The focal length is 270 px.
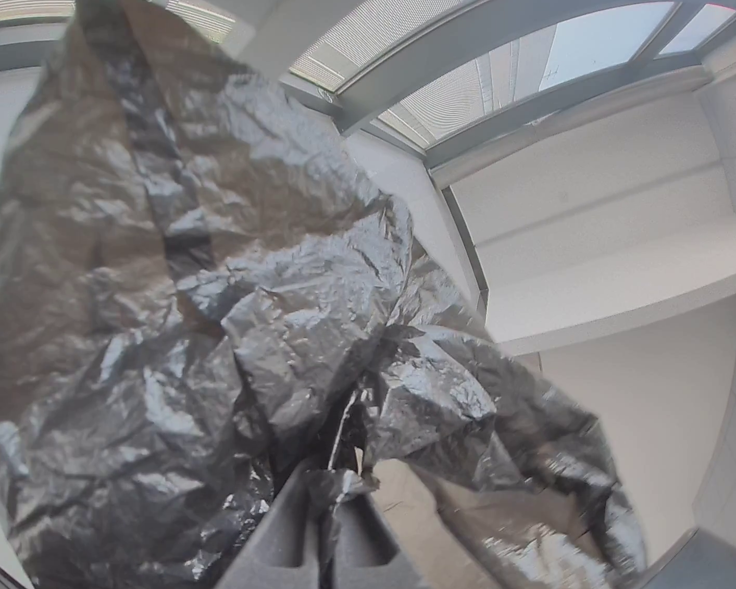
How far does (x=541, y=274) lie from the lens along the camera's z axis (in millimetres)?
2284

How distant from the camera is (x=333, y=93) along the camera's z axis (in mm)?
891

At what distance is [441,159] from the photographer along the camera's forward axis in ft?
6.84

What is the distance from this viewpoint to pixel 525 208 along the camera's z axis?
219.8 centimetres

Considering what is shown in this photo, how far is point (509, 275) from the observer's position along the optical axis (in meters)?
2.44

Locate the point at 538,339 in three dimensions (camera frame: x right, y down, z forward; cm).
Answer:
(100.3, 23.7, 145.6)

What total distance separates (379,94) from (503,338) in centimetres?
141.3

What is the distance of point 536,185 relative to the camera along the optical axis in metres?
2.09

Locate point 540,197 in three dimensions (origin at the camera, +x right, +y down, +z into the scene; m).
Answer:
(1.491, -0.841, 2.111)

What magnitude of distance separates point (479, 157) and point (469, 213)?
557 millimetres

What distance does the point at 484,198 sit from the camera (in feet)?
7.61

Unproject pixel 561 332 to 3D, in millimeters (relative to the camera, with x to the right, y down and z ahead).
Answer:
(1110, 189, 1389)

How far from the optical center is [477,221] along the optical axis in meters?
2.42

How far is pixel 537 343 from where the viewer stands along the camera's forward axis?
1.46 meters
